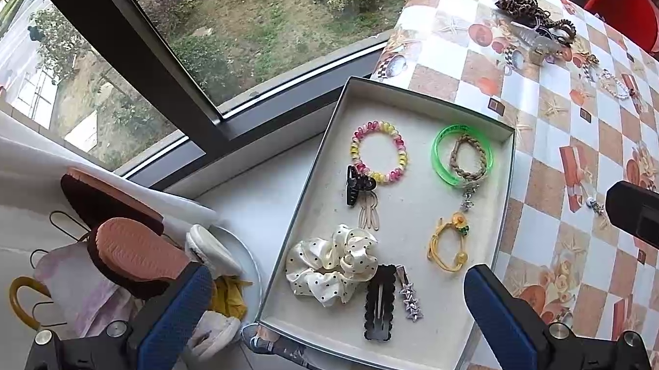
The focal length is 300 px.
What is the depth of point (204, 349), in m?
0.688
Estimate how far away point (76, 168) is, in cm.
35.9
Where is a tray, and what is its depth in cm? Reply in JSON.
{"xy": [429, 348], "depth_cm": 28.0}
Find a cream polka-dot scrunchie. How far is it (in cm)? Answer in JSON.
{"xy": [321, 268], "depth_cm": 30.1}
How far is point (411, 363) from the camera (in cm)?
27.5
